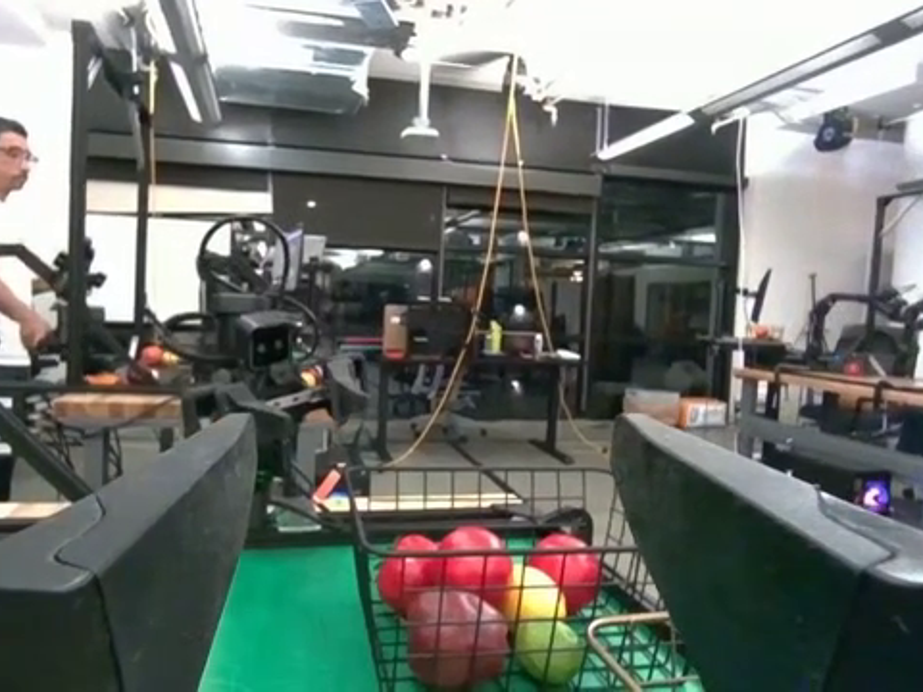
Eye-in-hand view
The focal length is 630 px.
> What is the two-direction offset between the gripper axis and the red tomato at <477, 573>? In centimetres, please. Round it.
right: 6, then down: 30
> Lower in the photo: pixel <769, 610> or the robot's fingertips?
pixel <769, 610>
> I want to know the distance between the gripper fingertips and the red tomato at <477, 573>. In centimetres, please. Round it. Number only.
43
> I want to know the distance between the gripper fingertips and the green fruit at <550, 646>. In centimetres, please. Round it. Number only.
43
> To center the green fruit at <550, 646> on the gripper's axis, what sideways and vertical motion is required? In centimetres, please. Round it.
right: 11, then down: 32
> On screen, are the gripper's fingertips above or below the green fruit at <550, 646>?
above
